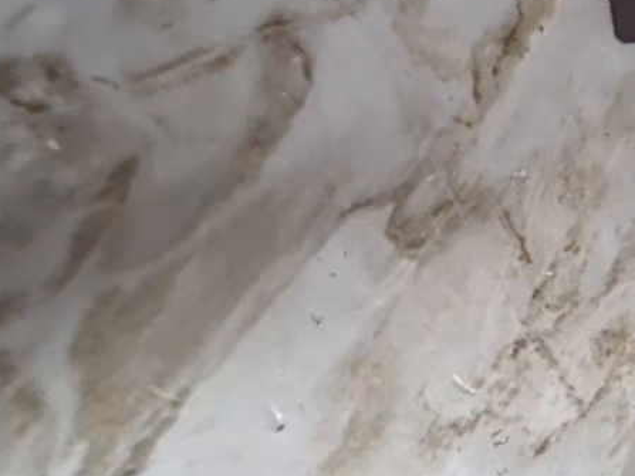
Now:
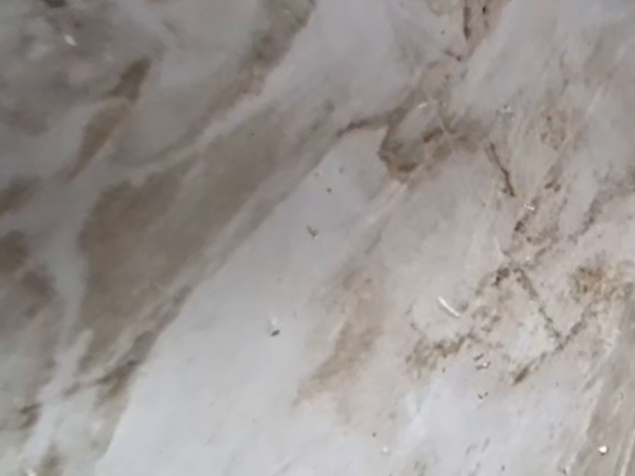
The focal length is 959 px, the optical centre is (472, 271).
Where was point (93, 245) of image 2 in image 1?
[84, 355]
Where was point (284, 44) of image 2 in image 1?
[281, 128]
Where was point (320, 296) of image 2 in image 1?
[326, 385]
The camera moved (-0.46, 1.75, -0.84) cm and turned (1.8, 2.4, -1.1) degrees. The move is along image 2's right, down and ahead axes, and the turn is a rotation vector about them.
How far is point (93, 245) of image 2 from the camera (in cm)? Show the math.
Same point in image 1: (84, 355)
Lens distortion: small
With the camera's turn undone = (84, 355) rotated by (-1.8, -2.4, 1.1) degrees = (33, 379)
Parallax in y = 379 - 245 = 134 px
Pixels from centre = 379 - 271 = 108 px
Depth = (focal length * move down - pixels from centre * move ahead) / parallax = (959 * 1.75 - 108 * (-0.84)) / 134 = (1678.25 - (-90.72)) / 134 = 1768.97 / 134 = 13.2 cm
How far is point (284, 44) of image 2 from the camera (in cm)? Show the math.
Same point in image 1: (281, 128)
Lens distortion: small, but non-square pixels can throw off triangulation
Estimated depth ≈ 15.4 cm
